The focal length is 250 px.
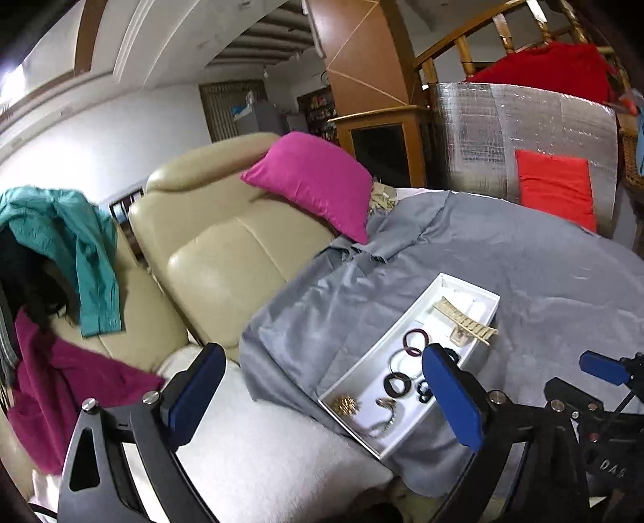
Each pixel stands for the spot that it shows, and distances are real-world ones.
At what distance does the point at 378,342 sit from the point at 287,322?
222 millimetres

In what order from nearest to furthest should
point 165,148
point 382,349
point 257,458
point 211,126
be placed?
point 257,458, point 382,349, point 165,148, point 211,126

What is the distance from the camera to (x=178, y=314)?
60.7 centimetres

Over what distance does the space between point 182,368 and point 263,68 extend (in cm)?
498.2

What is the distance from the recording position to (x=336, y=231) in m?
0.76

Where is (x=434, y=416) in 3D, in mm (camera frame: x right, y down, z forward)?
(167, 206, 292)

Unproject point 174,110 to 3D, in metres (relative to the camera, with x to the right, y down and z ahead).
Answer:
(-2.424, -2.748, 2.862)

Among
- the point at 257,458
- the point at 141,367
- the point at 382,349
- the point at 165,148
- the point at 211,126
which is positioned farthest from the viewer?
the point at 211,126

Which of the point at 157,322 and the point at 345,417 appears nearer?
the point at 345,417

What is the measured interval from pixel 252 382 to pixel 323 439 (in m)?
0.18

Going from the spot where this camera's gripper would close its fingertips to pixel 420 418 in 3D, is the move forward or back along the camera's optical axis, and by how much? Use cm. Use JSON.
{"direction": "forward", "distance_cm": 14.6}

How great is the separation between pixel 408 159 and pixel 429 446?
107.3cm

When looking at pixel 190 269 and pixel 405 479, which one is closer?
pixel 405 479

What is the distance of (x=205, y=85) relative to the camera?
309.1 centimetres

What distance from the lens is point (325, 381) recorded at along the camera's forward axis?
0.41 metres

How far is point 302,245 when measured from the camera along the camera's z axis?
67.5cm

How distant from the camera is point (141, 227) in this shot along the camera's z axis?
1.831 ft

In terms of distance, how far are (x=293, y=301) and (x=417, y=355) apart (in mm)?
321

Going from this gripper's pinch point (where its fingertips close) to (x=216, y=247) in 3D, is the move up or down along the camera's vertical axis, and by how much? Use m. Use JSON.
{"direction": "up", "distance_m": 0.105}

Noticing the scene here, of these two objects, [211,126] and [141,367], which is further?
[211,126]

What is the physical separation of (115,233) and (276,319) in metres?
0.58

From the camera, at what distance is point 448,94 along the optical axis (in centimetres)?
81.3

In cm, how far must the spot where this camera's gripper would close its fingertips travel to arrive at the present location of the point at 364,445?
24.2

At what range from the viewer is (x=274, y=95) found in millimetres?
4190

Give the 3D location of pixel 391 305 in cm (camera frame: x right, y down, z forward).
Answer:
(14.8, 6.2, 50.7)

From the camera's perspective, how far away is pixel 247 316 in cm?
56.2

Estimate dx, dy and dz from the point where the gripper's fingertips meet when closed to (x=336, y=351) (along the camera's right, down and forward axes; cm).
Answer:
(2.8, 10.5, 31.7)
